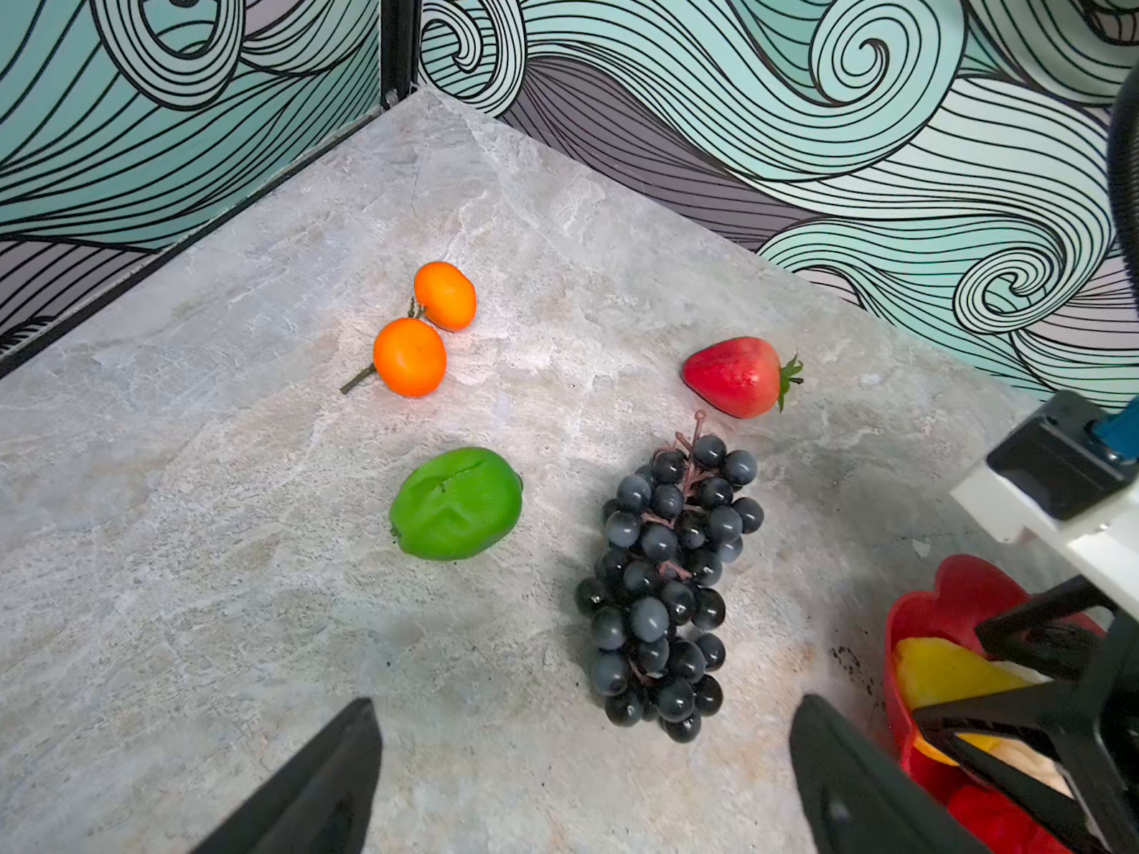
Suppose the orange located at (445, 291) and the strawberry located at (736, 374) switched positions. On which side of the strawberry located at (736, 374) would the orange located at (445, 291) then be, right or left?
Answer: Right
If a visual-servo error is the strawberry located at (736, 374)'s pixel position minus the orange located at (445, 291)'s, does the x part of that error point right or left?
Answer: Right
